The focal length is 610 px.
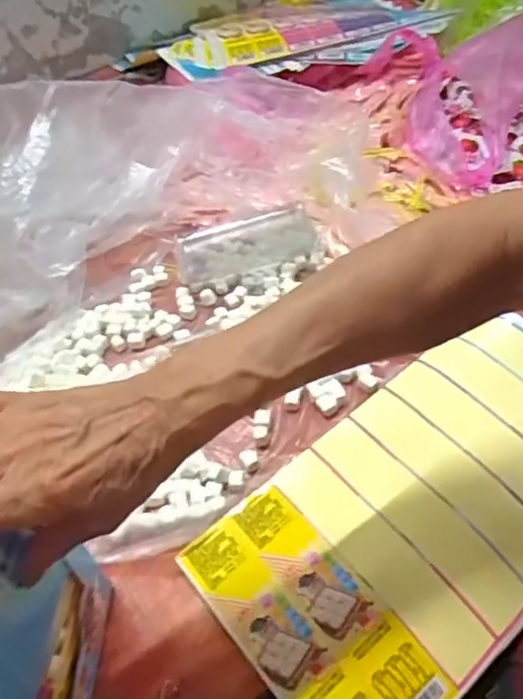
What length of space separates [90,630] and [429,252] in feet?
0.974

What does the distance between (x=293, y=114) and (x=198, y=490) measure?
0.487 m

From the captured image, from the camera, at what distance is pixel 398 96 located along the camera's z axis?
77.5 cm

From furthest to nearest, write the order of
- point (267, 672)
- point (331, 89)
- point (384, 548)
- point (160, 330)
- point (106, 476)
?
point (331, 89) > point (160, 330) > point (384, 548) > point (267, 672) > point (106, 476)

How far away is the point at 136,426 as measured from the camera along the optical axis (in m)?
0.291

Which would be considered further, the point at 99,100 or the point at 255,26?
the point at 255,26

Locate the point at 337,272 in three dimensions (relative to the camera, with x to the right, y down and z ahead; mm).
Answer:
(41, -41, 327)

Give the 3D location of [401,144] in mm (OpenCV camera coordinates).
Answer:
(160, -234, 691)

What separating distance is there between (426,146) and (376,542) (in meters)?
0.452

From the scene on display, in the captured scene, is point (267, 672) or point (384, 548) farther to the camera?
point (384, 548)

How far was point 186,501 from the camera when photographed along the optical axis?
44.4 cm

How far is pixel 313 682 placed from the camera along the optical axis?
0.373 metres

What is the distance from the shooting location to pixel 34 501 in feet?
0.871

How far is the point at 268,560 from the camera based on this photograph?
416 millimetres

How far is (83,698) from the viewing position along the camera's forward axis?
360 millimetres

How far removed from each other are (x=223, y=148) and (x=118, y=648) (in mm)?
561

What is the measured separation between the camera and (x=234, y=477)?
0.461 meters

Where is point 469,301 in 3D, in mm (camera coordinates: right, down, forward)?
(109, -25, 322)

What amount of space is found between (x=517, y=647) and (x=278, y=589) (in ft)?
0.502

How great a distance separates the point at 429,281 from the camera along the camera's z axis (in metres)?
0.311

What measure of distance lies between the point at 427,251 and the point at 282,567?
0.749ft

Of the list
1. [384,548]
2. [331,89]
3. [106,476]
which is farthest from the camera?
[331,89]

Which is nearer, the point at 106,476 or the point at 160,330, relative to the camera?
the point at 106,476
